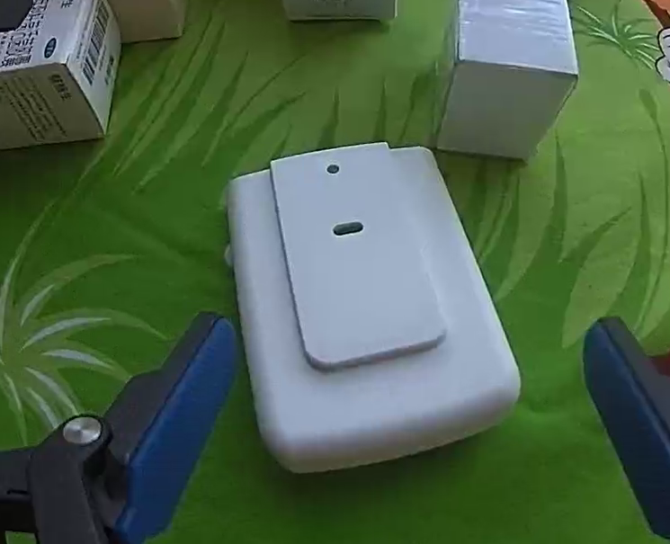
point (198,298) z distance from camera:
0.157 m
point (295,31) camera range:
0.187 m
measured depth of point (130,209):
0.166 m
